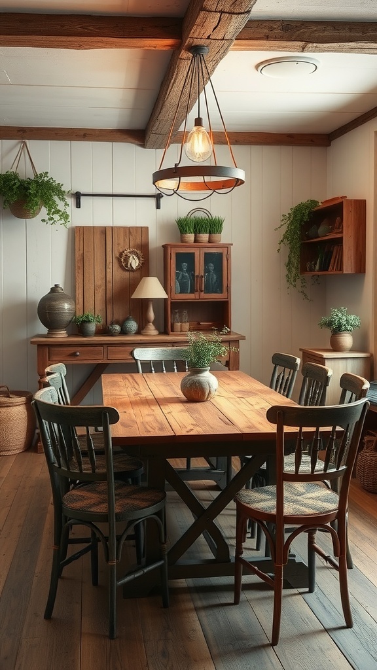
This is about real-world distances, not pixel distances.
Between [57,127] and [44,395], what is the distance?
358 cm

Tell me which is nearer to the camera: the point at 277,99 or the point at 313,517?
the point at 313,517

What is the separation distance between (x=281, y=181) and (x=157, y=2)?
3.16 meters

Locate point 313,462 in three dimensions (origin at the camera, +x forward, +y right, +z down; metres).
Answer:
(2.44, 0.47, 0.48)

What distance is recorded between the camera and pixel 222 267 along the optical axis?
5723mm

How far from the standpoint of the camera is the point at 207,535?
3.29 m

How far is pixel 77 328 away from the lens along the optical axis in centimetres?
584

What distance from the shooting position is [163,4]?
316cm

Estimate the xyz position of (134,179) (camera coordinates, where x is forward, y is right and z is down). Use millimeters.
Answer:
(5891, -489, -1407)

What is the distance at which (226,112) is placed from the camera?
5246mm

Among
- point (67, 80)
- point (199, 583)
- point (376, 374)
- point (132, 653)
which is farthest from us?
point (376, 374)

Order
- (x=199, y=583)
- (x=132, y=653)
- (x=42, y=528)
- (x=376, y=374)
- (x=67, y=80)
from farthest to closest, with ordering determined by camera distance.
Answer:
1. (x=376, y=374)
2. (x=67, y=80)
3. (x=42, y=528)
4. (x=199, y=583)
5. (x=132, y=653)

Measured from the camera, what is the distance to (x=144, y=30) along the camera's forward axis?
3324mm

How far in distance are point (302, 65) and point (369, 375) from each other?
2390mm

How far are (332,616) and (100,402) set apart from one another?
3.64 meters

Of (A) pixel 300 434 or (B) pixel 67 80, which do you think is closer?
(A) pixel 300 434

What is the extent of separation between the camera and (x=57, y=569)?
8.69 feet

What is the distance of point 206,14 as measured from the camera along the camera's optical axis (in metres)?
2.86

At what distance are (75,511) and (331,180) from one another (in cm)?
449

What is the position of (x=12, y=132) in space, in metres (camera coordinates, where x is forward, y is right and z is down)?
(5.64, -1.53, -1.76)

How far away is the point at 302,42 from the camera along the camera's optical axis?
343 centimetres

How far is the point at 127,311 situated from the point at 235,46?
292 centimetres
